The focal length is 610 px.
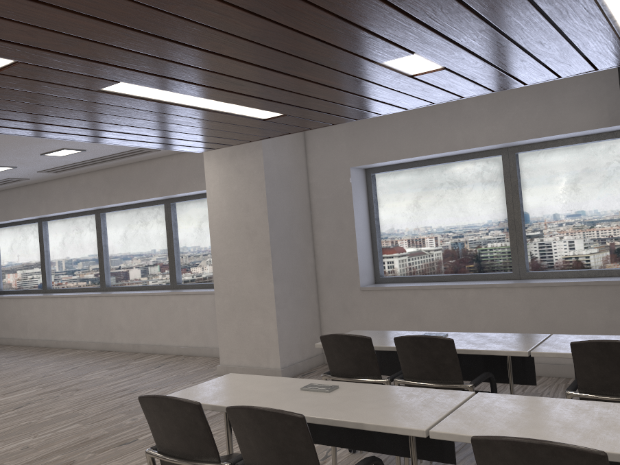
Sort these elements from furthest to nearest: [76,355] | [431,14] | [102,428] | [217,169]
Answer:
[76,355] > [217,169] > [102,428] > [431,14]

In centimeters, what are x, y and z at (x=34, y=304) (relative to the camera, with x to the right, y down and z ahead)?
(-499, 131, 1099)

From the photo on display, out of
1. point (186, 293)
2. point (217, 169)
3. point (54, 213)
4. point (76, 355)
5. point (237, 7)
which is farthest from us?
point (54, 213)

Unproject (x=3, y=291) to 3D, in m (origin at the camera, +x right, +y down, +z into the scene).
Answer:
(-6.19, 1.18, 12.24)

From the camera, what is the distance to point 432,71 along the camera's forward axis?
357cm

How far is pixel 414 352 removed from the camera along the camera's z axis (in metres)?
3.62

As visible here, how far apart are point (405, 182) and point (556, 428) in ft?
17.0

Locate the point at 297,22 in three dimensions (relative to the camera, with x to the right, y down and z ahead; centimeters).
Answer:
(-5, -88, 255)

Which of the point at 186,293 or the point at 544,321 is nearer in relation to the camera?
the point at 544,321

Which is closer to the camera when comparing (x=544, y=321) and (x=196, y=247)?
(x=544, y=321)

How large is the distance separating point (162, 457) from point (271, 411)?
2.48 ft

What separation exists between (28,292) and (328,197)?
7335 millimetres

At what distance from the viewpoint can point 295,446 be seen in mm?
2283

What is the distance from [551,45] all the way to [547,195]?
3.43 meters

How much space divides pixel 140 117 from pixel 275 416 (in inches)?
100

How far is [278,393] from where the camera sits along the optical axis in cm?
311

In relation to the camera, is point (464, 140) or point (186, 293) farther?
point (186, 293)

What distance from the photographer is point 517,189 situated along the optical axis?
650 centimetres

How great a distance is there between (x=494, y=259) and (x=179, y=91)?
440 centimetres

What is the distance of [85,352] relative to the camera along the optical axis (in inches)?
389

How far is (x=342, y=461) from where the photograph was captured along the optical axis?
4.24m

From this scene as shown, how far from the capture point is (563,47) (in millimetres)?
3291

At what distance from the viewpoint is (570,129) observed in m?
5.83
